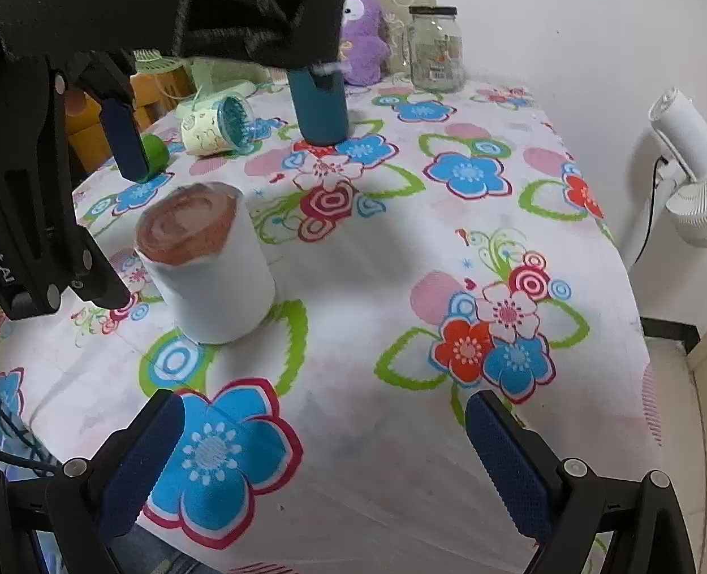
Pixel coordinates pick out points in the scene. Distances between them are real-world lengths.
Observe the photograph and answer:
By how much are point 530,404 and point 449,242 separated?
0.123 metres

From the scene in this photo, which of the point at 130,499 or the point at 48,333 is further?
the point at 48,333

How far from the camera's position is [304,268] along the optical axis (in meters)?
0.230

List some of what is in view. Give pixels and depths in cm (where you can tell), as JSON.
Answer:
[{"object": "purple plush toy", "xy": [362, 32], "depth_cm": 46.3}, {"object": "flowered tablecloth", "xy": [383, 227], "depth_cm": 25.1}, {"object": "tipped patterned cup", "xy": [214, 128], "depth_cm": 33.8}, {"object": "glass jar", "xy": [435, 49]}, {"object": "green ball", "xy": [155, 152]}, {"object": "white cup", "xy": [214, 278], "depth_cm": 15.8}]

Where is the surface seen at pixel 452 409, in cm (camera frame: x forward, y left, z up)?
(15.5, -4.8, -5.8)

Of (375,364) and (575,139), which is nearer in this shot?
(375,364)

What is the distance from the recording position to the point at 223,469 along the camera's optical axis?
0.468 feet

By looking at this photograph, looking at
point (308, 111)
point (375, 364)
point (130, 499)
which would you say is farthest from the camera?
point (308, 111)

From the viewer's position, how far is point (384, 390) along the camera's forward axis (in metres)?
0.167

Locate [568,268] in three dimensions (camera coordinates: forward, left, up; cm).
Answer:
(20.7, -14.8, 1.4)

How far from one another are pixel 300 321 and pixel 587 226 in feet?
0.772

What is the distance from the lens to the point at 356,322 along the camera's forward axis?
0.196m

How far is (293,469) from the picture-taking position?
0.142 metres

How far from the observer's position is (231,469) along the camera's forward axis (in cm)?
14.2

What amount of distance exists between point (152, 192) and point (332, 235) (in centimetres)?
25.4

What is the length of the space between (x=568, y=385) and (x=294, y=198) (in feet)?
0.816

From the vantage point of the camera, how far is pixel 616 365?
0.154 meters

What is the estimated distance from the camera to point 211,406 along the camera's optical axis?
16.6 centimetres
